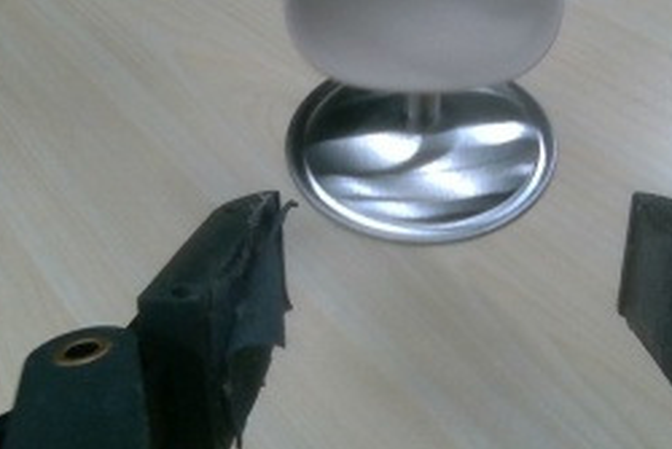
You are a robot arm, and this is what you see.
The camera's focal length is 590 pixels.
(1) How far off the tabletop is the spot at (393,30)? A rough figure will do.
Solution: Its height is 119mm.
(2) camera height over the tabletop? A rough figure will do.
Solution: The camera is at 230mm.
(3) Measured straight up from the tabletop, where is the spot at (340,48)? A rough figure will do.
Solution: It's 116mm up.
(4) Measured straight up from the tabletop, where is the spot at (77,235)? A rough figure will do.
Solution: Its height is 0mm.
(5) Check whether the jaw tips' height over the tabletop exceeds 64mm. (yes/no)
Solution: Yes
